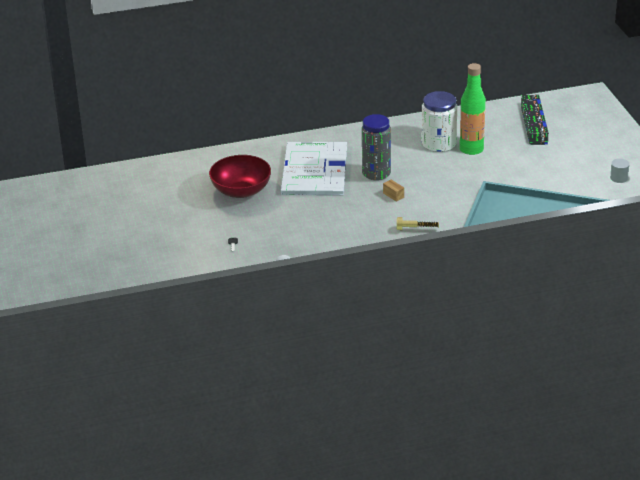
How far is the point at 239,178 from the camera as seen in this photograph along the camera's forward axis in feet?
12.757

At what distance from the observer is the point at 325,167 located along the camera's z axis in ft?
12.810

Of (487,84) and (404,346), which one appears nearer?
(404,346)

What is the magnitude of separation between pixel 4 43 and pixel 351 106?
145.4cm

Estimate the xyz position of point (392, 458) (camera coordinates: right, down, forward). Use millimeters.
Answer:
(154, 464, 3415)

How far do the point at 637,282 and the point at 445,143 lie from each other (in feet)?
2.606

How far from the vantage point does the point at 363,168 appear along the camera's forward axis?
3.873 metres

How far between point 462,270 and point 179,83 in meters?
3.017

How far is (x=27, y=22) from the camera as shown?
6.440 meters

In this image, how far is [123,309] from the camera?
3.009 metres

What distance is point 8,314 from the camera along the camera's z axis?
2950 mm

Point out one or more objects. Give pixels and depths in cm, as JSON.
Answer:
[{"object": "box", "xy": [534, 120], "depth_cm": 401.4}, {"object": "jar", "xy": [376, 147], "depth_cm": 381.5}]

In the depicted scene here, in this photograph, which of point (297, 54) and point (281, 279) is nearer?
point (281, 279)

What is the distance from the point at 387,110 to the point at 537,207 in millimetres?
2105

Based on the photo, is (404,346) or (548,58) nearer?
(404,346)

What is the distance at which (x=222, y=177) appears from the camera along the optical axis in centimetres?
387.4

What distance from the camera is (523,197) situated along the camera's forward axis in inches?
149.40

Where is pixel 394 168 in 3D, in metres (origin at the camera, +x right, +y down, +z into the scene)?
(0.181, -0.174, 3.917)
